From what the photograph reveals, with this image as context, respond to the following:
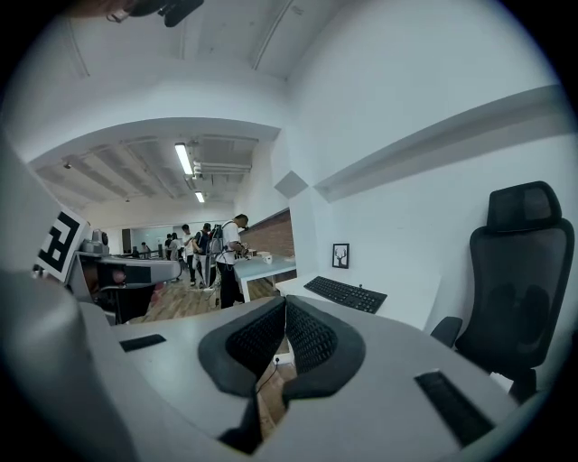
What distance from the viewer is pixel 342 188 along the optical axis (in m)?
1.06

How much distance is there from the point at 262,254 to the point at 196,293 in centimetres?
191.3

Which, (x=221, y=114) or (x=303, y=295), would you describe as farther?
(x=221, y=114)

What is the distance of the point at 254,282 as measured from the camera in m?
3.06

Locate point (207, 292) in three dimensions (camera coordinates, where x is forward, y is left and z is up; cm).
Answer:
(251.6, 175.8, -140.7)

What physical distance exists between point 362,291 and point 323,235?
2.117ft

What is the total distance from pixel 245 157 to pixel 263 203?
5.044 ft

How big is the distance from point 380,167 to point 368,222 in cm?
38.5

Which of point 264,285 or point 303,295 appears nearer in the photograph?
point 303,295

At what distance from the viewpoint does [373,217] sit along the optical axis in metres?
0.85

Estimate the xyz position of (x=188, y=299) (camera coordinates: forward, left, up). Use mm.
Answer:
(2161, 1997, -1423)

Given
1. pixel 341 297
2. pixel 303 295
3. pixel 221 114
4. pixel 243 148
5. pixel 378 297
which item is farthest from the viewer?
pixel 243 148

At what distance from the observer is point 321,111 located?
913 mm

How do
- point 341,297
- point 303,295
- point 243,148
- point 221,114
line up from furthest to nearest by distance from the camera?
point 243,148 → point 221,114 → point 303,295 → point 341,297

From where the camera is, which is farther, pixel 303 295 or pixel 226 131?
pixel 226 131

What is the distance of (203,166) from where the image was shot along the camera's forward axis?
257.6cm

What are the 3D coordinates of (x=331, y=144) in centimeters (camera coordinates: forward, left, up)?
(89.4, -31.5, 61.1)

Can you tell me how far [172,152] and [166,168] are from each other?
883 millimetres

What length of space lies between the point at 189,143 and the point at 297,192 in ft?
7.94

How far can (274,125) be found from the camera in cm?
114.9

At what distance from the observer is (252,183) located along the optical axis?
117.78 inches

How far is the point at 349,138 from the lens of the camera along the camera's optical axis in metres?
0.76

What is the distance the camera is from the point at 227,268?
1817 mm
